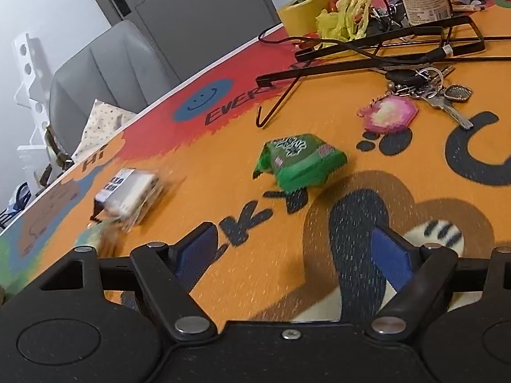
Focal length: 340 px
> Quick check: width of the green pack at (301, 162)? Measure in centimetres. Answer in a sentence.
The green pack at (301, 162) is approximately 4.7 cm in width.
